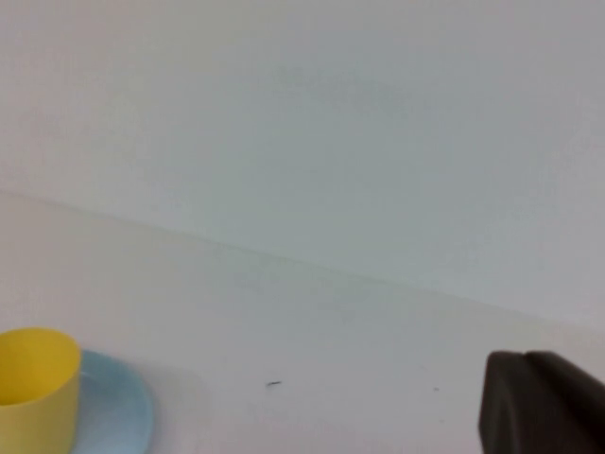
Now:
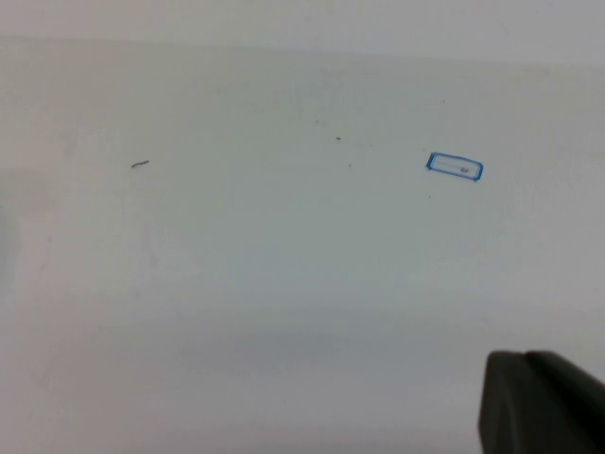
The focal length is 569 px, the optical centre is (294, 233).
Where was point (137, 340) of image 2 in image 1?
out of view
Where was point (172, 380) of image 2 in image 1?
out of view
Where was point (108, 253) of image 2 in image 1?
out of view
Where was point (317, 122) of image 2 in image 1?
[439, 365]
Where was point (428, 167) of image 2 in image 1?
hidden
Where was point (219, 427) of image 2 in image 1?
out of view
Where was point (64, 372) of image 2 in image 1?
out of view
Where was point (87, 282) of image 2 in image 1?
out of view
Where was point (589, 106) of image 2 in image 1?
out of view
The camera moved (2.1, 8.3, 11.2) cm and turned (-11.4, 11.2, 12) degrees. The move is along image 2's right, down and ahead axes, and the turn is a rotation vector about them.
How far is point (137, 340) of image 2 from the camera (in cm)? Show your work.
Same point in image 1: out of view, so can't triangulate
Depth ≈ 29.6 cm
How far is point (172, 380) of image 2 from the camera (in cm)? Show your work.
Same point in image 1: out of view, so can't triangulate
Depth ≈ 27.9 cm
